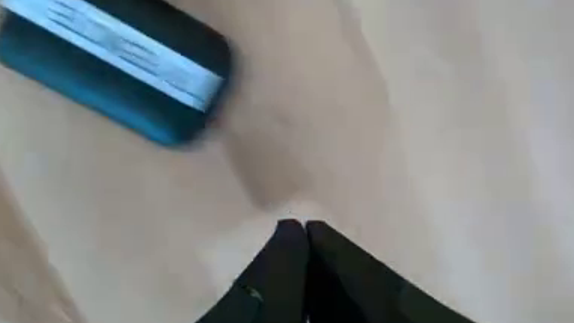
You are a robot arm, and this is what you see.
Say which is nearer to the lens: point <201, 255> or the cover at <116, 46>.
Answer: It looks like the cover at <116, 46> is nearer.
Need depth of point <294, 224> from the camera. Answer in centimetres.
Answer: The depth is 10.3 cm.
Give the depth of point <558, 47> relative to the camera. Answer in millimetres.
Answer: It's 184 mm away.
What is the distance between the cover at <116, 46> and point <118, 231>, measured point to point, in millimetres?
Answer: About 60 mm.
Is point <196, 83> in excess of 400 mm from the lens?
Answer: No
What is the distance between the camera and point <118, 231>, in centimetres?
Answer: 15.8 cm.
